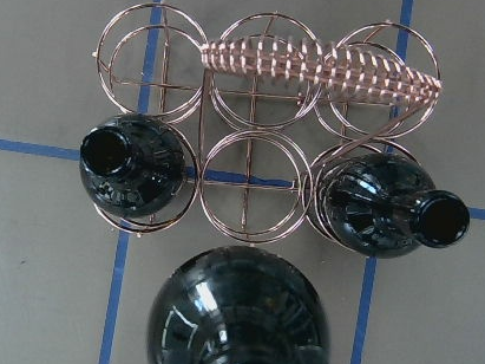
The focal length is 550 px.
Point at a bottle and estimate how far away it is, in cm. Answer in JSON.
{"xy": [117, 166], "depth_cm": 27.1}
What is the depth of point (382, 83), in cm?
20.4
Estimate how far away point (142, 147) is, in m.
0.330
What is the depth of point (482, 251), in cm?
52.3
